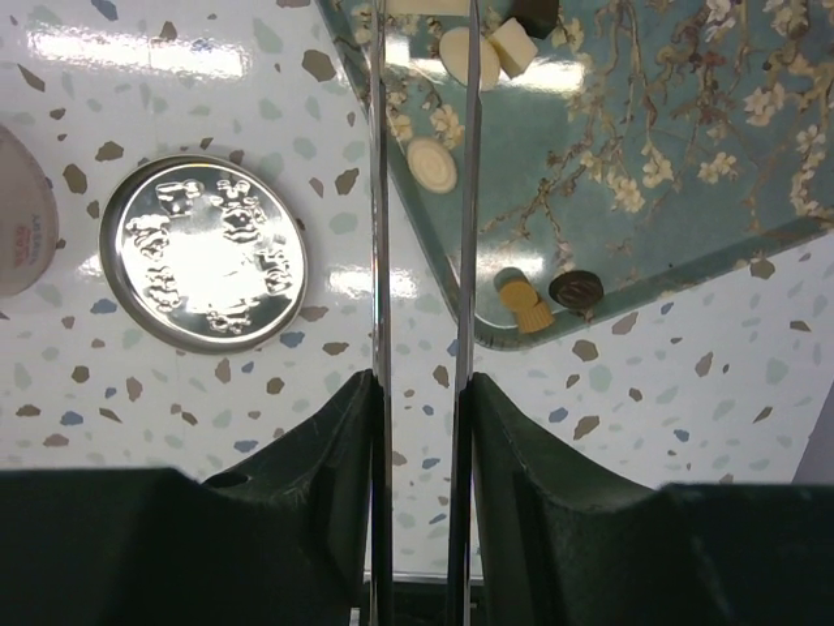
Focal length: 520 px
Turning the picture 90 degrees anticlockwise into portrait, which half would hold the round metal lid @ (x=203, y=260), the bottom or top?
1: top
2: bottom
2
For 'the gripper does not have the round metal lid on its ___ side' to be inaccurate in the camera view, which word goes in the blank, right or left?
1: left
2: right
1
